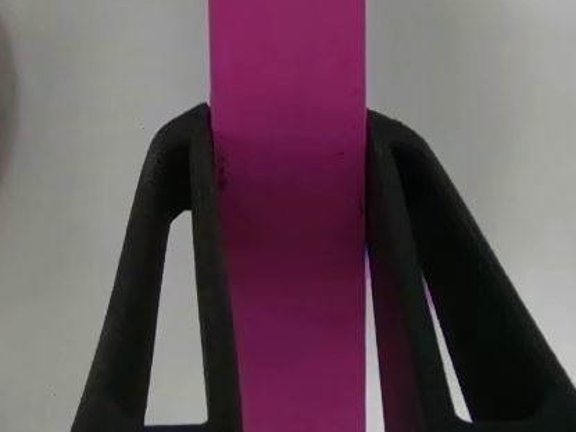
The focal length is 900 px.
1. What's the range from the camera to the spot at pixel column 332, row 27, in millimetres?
112 mm
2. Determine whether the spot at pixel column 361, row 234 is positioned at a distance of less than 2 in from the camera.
no
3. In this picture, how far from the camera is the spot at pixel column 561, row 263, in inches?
7.0 in
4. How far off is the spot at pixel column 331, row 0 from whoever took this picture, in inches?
4.4 in
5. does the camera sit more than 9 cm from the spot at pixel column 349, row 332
yes
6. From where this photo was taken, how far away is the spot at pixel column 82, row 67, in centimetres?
15.7 cm
